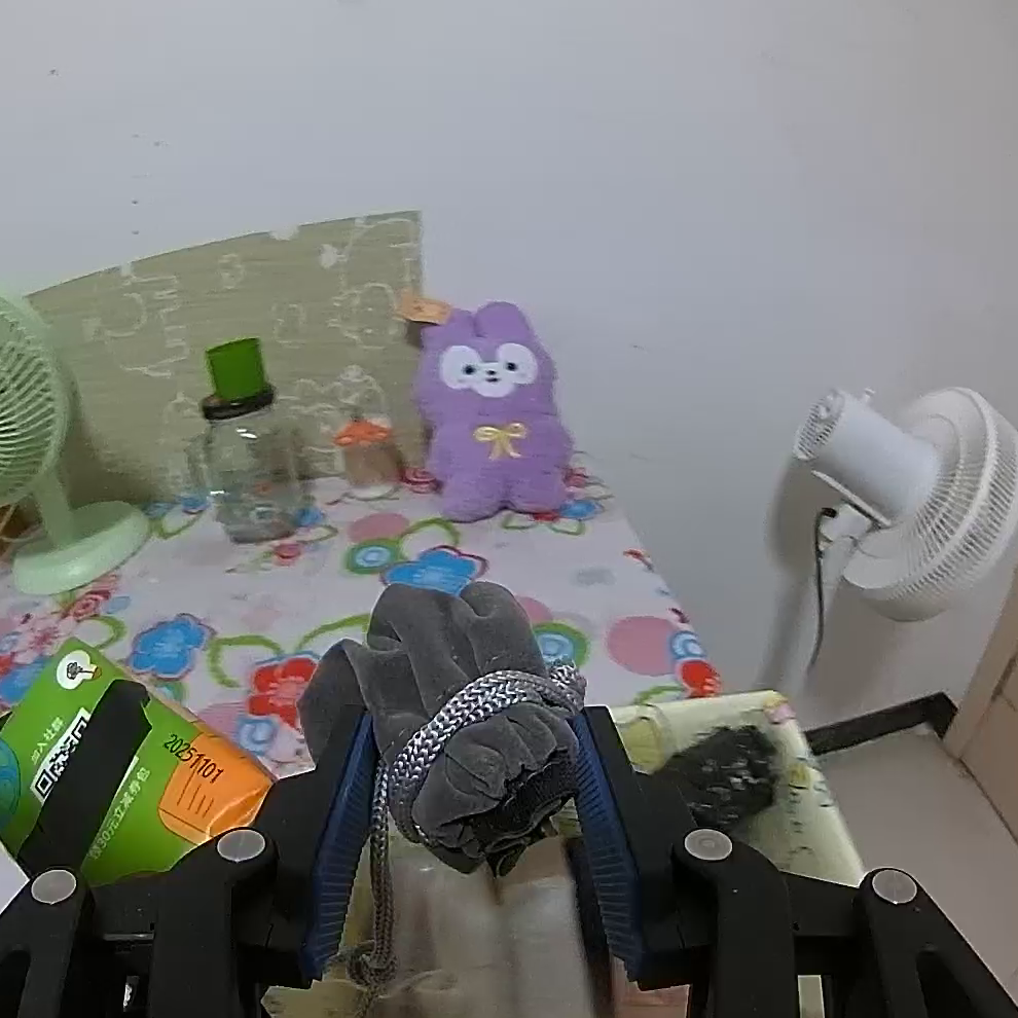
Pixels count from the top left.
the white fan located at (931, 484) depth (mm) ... 561
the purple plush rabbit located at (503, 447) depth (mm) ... 570
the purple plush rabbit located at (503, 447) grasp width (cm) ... 12
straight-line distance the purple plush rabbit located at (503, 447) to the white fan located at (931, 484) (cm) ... 48
